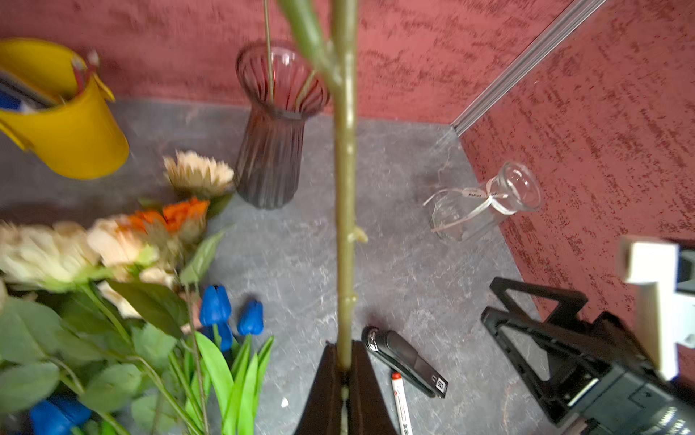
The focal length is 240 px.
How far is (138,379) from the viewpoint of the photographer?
0.795 ft

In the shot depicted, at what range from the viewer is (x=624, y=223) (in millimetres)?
487

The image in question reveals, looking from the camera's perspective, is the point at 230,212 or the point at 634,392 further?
the point at 230,212

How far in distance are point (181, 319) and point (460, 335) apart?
46.7 centimetres

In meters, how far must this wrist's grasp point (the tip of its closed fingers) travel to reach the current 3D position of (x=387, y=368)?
0.356

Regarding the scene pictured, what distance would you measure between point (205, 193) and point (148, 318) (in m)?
0.173

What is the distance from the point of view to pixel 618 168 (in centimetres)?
48.7

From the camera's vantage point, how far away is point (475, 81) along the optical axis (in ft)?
2.078

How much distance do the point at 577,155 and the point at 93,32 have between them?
89.3 cm

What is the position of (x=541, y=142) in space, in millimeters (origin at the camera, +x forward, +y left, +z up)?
(599, -485, 168)

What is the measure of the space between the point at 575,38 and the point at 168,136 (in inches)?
32.75

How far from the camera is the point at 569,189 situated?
1.837 feet

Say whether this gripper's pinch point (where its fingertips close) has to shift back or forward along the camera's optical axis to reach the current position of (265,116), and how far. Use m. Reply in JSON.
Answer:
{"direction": "forward", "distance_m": 0.169}

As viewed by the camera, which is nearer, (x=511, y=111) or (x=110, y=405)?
(x=110, y=405)

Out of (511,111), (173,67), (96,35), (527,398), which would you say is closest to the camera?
(96,35)

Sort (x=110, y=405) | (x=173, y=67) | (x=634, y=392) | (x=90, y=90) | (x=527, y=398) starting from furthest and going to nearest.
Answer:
(x=527, y=398) → (x=173, y=67) → (x=90, y=90) → (x=110, y=405) → (x=634, y=392)

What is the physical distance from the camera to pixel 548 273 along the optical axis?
61.2 centimetres

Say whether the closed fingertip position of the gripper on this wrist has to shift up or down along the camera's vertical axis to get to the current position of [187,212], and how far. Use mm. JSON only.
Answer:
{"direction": "up", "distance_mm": 54}

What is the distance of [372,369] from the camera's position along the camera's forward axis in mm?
77

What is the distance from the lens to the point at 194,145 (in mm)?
411

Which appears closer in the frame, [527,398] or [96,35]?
[96,35]

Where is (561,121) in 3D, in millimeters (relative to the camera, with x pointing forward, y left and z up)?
(560, -499, 202)

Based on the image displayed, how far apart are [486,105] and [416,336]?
62.2cm

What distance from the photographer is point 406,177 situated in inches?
22.87

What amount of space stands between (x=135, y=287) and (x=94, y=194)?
0.580 ft

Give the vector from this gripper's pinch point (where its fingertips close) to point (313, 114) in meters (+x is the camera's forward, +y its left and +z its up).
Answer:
(0.160, 0.033, 0.150)

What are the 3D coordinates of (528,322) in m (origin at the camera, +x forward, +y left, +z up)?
(0.196, -0.147, -0.080)
